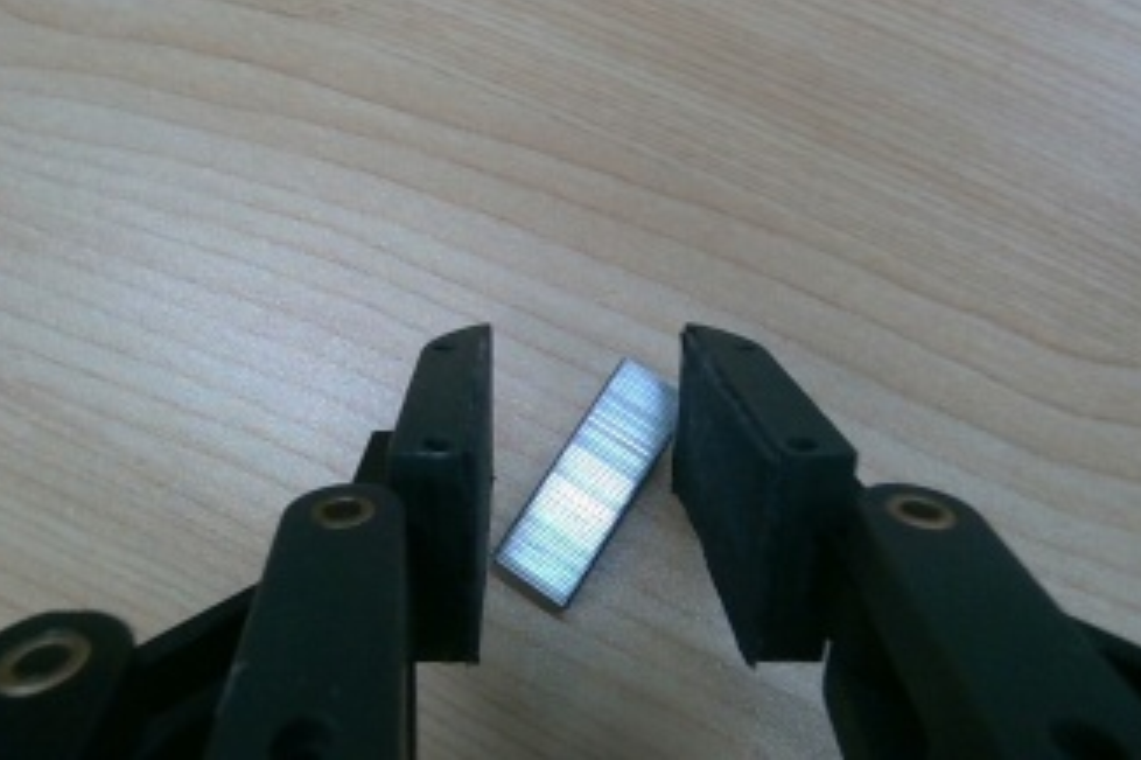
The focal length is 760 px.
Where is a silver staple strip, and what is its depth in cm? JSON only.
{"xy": [554, 541], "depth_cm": 10.4}
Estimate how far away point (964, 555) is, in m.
0.062
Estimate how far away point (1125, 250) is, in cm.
12.7
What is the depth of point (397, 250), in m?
0.130
